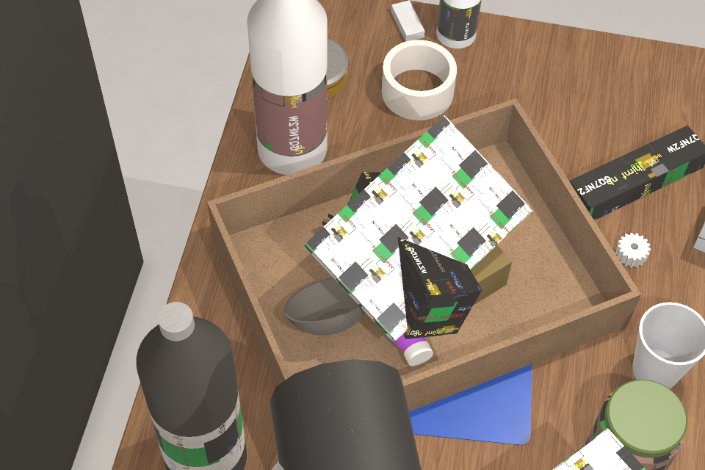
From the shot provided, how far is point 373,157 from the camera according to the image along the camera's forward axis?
1.44m

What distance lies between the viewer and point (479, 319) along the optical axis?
1394 millimetres

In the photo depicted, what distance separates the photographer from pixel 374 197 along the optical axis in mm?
1306

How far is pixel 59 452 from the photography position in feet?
6.99

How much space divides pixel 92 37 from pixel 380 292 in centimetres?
169.8

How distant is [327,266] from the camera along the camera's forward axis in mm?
1294

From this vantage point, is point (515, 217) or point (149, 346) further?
point (515, 217)

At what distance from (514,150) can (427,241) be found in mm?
271

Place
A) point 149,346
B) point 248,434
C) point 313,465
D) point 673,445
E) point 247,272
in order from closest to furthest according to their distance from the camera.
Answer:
1. point 313,465
2. point 149,346
3. point 673,445
4. point 248,434
5. point 247,272

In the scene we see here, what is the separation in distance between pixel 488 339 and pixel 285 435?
1.604 ft

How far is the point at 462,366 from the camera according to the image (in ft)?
4.23

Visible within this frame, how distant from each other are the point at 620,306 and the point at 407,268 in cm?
24.6

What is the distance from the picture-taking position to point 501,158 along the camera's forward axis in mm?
1518

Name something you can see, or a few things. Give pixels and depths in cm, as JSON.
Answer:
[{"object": "jar", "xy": [645, 421], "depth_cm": 118.3}]

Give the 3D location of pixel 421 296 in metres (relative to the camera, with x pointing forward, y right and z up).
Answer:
(1.269, 0.072, -0.064)

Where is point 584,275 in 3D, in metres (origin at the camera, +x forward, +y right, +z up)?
(1.428, 0.274, -0.047)

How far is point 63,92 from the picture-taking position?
182.9 centimetres

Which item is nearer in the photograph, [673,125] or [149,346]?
[149,346]
